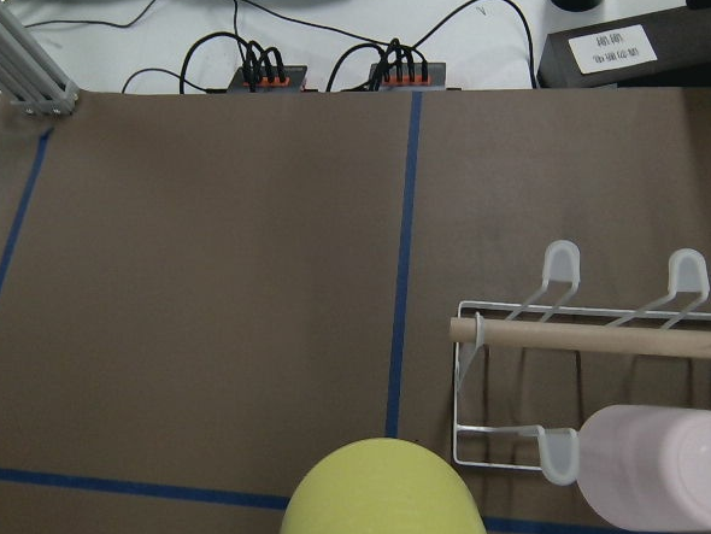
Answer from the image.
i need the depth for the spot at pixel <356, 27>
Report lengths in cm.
Its depth is about 74.1cm.
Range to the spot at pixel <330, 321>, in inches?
Depth: 19.4in.
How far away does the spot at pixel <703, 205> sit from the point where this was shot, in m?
Roughly 0.490m.
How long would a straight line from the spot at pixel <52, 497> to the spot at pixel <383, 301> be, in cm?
roughly 32.7cm
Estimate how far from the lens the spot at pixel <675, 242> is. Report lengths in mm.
Depth: 481mm.
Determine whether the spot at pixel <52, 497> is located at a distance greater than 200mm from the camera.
yes
